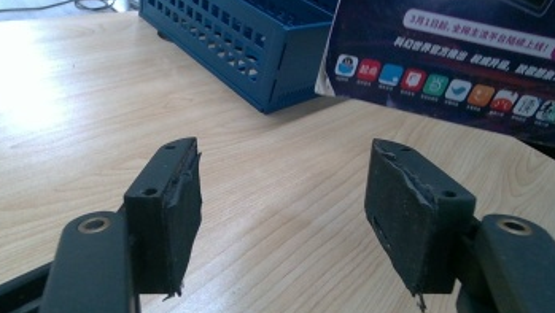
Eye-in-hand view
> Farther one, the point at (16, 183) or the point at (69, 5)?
the point at (69, 5)
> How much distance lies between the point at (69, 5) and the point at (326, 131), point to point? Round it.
191 cm
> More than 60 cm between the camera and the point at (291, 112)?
no
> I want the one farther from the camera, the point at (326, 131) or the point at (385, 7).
the point at (326, 131)
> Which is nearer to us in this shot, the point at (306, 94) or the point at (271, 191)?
the point at (271, 191)
